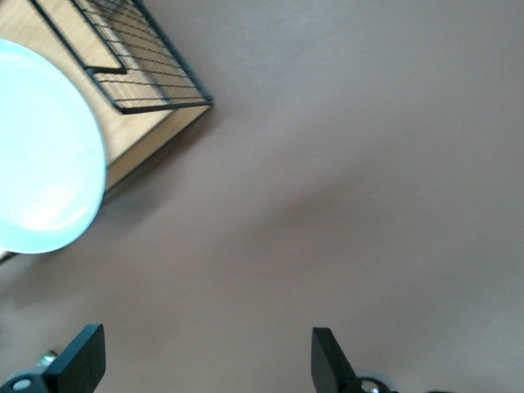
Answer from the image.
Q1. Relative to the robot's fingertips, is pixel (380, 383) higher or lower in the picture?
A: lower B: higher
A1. A

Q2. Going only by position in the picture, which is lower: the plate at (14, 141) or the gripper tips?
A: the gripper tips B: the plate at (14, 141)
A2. A

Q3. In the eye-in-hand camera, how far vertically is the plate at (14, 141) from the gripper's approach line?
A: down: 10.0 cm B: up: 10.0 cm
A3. B

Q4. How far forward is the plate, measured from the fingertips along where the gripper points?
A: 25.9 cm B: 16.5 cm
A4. B

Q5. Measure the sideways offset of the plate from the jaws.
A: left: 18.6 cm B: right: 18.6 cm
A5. A

